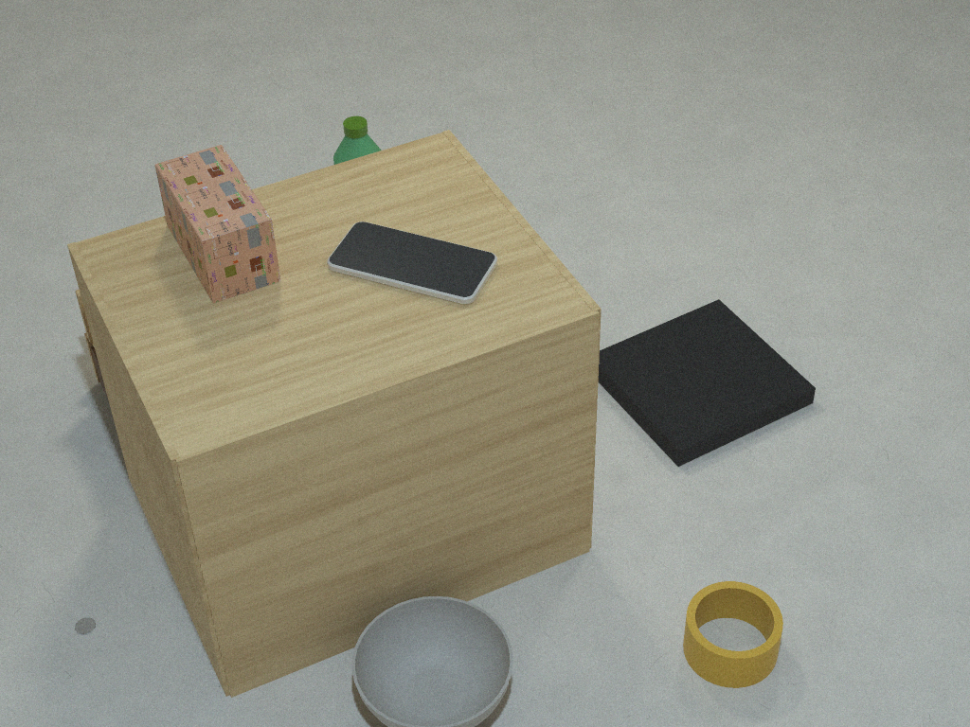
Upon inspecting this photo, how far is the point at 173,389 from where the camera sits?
52.31 inches

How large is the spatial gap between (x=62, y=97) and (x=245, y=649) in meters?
1.117

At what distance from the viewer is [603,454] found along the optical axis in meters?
1.721

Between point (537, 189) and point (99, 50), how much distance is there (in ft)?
2.489

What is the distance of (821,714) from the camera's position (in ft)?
4.817

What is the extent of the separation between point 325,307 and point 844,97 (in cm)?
111.0

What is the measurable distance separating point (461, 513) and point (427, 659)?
0.155 m

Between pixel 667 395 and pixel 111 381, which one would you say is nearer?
pixel 111 381

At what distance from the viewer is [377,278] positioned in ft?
4.665

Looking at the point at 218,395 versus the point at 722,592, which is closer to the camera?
the point at 218,395

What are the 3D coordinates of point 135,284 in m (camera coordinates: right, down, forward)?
(-0.325, -0.074, 1.432)

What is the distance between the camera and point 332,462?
1352mm

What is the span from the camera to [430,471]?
1421mm

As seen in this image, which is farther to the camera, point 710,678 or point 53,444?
point 53,444

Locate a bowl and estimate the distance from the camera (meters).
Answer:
[432,664], 1.514 meters

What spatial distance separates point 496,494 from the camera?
58.55 inches

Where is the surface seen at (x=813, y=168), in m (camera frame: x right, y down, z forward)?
(0.448, -0.267, 2.103)

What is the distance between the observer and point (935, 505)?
5.433 feet
